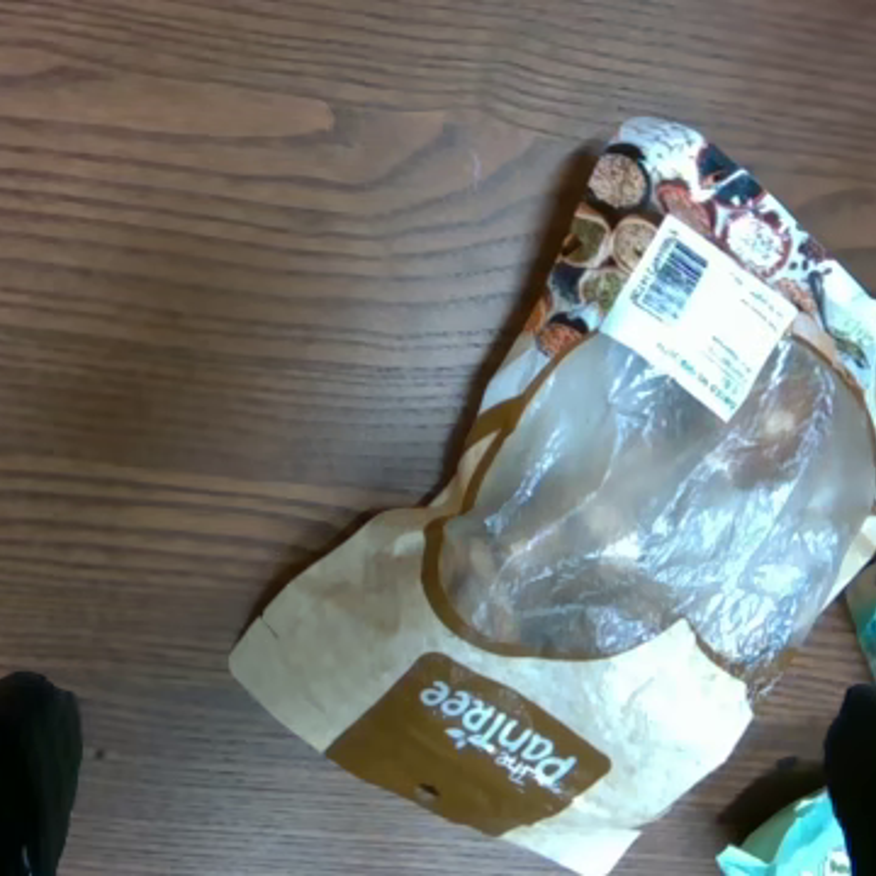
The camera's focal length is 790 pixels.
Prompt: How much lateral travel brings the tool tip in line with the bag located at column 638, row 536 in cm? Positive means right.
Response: +5.4

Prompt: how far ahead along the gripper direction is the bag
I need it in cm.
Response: 11.5

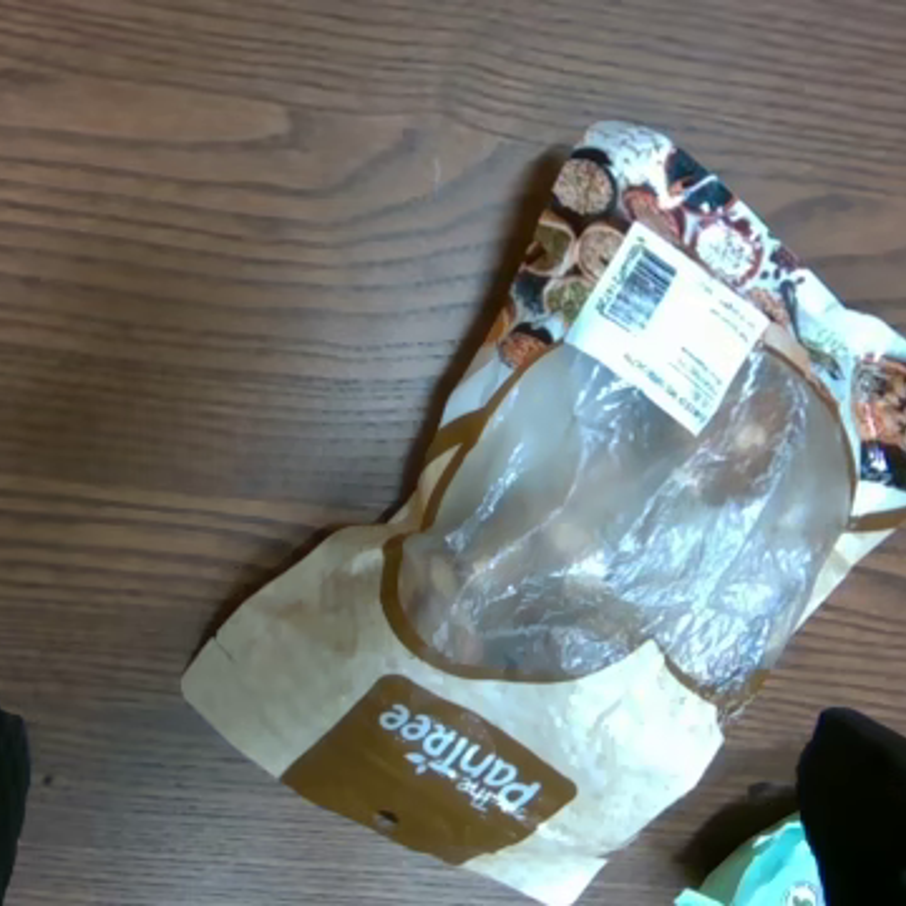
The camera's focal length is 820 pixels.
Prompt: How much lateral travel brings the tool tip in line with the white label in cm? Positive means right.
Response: +7.0

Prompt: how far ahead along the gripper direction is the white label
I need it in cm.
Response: 14.1

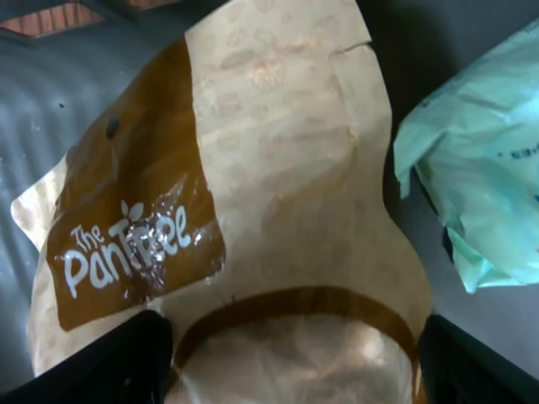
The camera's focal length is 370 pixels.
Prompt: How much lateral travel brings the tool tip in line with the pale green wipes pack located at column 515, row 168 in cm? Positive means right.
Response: +4.9

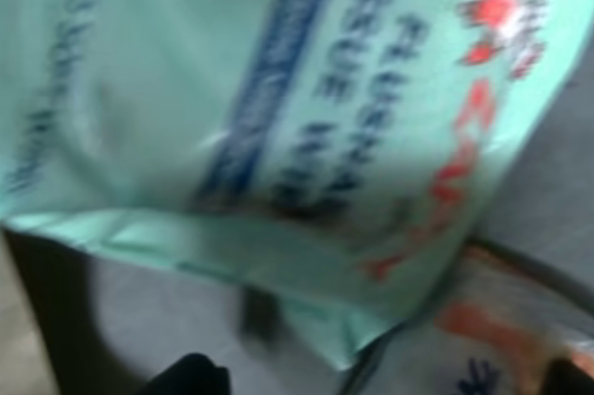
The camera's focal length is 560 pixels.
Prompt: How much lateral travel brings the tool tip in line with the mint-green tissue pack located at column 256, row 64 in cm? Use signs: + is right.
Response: -1.2

